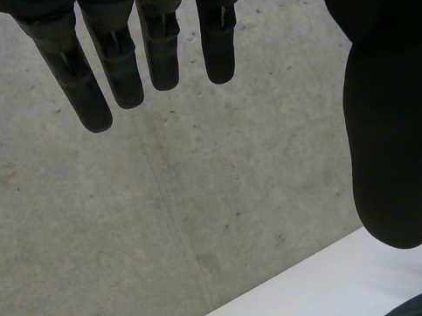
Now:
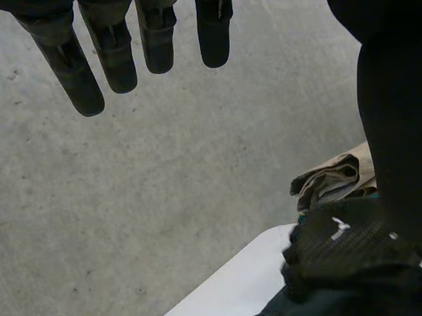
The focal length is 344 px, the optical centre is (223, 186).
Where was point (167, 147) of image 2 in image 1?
[317, 105]
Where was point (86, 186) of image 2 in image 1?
[242, 138]
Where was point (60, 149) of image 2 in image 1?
[224, 103]
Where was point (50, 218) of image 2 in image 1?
[212, 163]
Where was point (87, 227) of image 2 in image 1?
[240, 174]
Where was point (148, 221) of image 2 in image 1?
[293, 175]
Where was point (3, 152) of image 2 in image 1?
[180, 104]
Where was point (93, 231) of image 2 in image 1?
[244, 179]
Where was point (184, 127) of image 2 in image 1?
[336, 86]
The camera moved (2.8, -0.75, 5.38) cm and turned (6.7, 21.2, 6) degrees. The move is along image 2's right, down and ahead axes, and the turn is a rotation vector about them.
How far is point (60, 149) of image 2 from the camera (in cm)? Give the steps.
In image 1: (224, 103)
Lens distortion: small
With the camera's turn undone = (224, 103) rotated by (-6.7, -21.2, -6) degrees = (85, 148)
Shift in x = 85 - 60 = 25 px
Pixels from centre = 85 - 223 = -138 px
Depth = (focal length · move right - pixels from centre · move ahead) / shift = (344 · 2.8 - (-138) · 5.38) / 25 = (963.2 - (-742.44)) / 25 = 1705.64 / 25 = 68.2 cm
